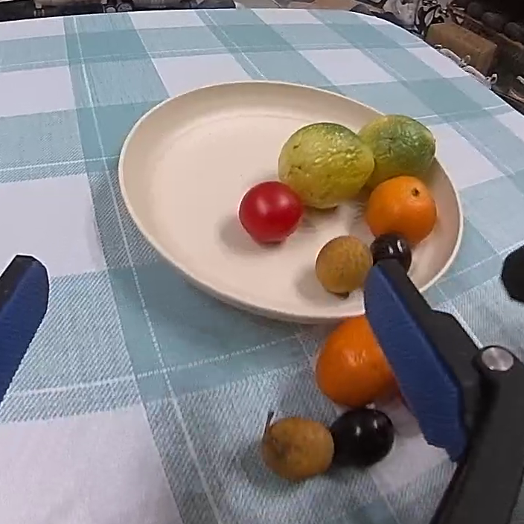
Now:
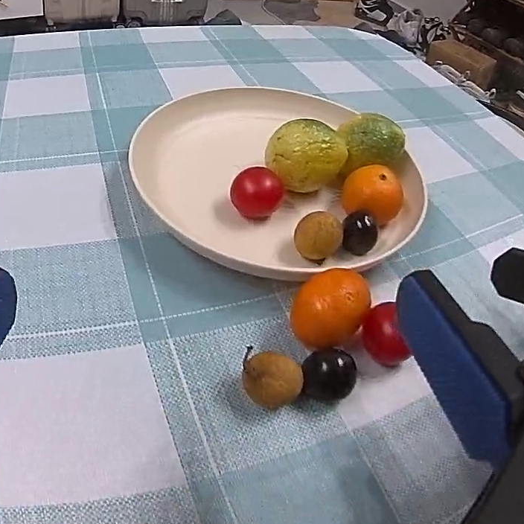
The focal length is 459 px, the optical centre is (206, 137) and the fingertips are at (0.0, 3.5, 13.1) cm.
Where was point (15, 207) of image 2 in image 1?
out of view
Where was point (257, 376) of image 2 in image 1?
[282, 450]
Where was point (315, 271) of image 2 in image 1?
[346, 314]
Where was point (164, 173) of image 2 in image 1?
[159, 187]
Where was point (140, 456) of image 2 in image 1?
out of view
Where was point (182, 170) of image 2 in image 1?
[180, 181]
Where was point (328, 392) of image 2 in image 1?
[361, 458]
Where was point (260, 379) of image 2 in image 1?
[284, 454]
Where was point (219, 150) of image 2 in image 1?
[220, 156]
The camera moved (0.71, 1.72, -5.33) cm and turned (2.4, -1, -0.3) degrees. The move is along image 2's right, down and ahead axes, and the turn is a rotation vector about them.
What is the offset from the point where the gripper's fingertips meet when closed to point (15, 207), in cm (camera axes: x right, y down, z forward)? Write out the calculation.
In image 1: out of view, so can't triangulate
Depth ≈ 31.5 cm
Right of the camera ≈ -14.1 cm
Down from the camera ≈ 5.2 cm
Offset = (right, down, depth) − fingertips = (-14.1, 5.2, 31.5) − (0.0, 3.5, 13.1) = (-14.1, 1.7, 18.4) cm
Between the fingers? no
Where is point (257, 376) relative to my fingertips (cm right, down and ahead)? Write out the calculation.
In image 1: (282, 450)
Lens distortion: too large to triangulate
Depth ≈ 19.8 cm
Right of the camera ≈ 2.5 cm
Down from the camera ≈ 11.5 cm
Offset = (right, down, depth) − fingertips = (2.5, 11.5, 19.8) − (0.0, 3.5, 13.1) = (2.5, 8.0, 6.7) cm
Between the fingers? no
